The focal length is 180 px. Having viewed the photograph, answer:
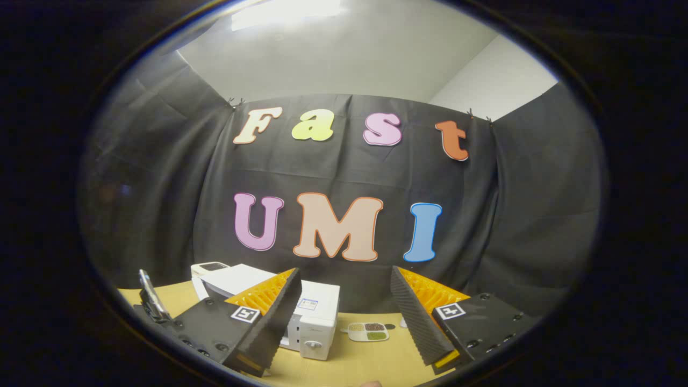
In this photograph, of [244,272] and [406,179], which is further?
[406,179]

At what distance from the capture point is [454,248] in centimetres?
68.6

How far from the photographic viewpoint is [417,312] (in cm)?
7.2

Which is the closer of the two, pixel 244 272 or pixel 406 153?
pixel 244 272

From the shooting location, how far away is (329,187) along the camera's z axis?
77.0 centimetres

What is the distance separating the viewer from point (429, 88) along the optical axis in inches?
55.85

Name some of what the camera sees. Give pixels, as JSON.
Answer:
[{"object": "food dish", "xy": [368, 330]}]

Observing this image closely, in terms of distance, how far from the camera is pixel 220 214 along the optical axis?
74.3 cm

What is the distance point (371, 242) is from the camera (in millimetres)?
711

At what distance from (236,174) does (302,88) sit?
1484 mm

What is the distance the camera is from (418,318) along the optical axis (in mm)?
68

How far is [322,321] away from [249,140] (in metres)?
1.024

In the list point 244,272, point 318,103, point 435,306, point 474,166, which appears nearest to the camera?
point 435,306

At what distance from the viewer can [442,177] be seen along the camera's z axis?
74.1cm

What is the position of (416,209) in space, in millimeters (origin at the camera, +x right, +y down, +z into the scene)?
(324, 65, 732)

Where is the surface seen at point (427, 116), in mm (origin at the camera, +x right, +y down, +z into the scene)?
(465, -515, 800)

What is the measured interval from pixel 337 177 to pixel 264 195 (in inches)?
14.54

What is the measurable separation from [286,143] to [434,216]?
0.845 m
